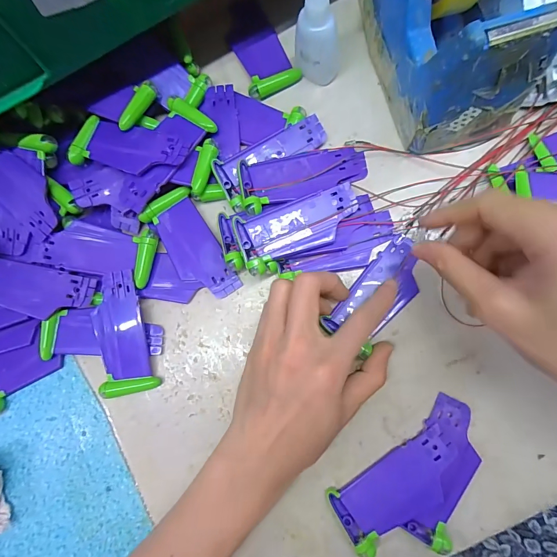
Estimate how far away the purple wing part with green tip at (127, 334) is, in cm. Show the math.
Edge pixels: (105, 275), (131, 393)
Actual size ≈ 9.1 cm
Size in pixels = sqrt((131 - 105)^2 + (393 - 275)^2) = 121 px
Focal length ≈ 340 px
Depth = focal length * actual size / size in pixels = 340 * 9.1 / 121 = 25.6 cm
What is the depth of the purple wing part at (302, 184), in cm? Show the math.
Edge pixels: (239, 188), (367, 169)
Actual size ≈ 9.6 cm
Size in pixels = sqrt((367 - 239)^2 + (188 - 169)^2) = 129 px
Depth = focal length * actual size / size in pixels = 340 * 9.6 / 129 = 25.3 cm
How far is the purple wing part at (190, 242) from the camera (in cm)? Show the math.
Edge pixels: (162, 195), (222, 298)
Actual size ≈ 8.9 cm
Size in pixels = sqrt((222 - 162)^2 + (298 - 195)^2) = 119 px
Depth = focal length * actual size / size in pixels = 340 * 8.9 / 119 = 25.4 cm
